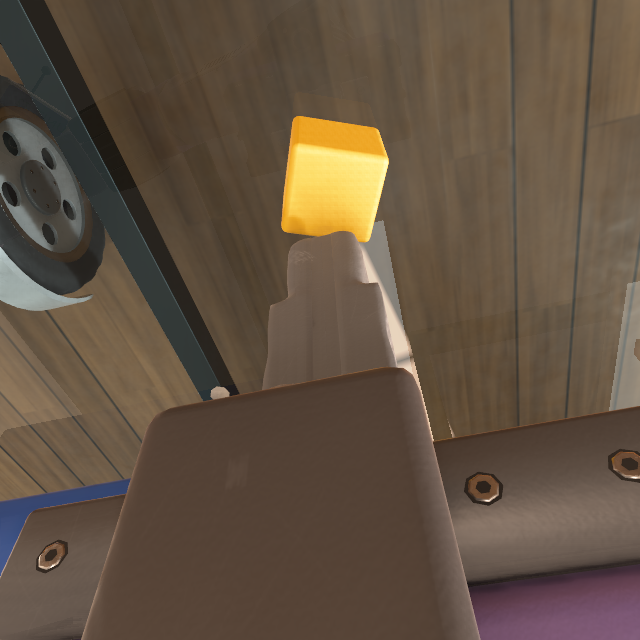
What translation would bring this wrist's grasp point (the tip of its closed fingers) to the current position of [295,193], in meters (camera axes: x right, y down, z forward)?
(-0.011, -0.023, -0.008)

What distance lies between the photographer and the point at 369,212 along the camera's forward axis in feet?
0.506

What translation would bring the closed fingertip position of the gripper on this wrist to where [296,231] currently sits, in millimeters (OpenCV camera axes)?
(-11, -13, 0)

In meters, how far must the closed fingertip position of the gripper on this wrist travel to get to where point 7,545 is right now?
0.229

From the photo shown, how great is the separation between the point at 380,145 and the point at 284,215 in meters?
0.035

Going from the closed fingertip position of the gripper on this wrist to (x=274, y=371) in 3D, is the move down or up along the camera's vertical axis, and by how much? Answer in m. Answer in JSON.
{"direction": "down", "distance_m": 0.025}

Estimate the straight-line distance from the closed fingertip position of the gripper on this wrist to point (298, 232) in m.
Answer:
0.016

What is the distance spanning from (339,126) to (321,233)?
0.034 m

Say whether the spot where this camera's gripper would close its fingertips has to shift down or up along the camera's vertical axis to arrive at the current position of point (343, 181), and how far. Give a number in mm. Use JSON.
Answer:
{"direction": "up", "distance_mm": 26}

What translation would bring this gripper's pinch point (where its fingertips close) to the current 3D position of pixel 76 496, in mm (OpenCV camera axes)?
(-133, 108, 116)

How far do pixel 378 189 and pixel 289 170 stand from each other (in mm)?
26

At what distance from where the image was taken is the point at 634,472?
0.062 metres

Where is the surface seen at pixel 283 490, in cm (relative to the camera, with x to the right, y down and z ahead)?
(-0.3, 1.5, 4.7)

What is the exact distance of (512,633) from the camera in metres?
0.052

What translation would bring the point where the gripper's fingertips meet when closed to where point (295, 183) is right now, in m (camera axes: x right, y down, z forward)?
(-0.011, -0.025, -0.009)

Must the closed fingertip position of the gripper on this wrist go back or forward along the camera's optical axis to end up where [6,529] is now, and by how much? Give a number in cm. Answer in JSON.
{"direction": "forward", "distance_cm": 11.0}

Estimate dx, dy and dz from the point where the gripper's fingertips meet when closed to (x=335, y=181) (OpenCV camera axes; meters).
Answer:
(0.001, -0.026, -0.010)

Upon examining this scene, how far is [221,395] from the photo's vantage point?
0.204ft

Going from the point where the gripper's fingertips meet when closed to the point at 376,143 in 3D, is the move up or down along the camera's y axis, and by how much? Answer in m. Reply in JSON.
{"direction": "up", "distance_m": 0.038}

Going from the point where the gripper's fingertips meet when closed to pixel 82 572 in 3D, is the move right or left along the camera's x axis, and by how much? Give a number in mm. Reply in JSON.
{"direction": "left", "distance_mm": 36}
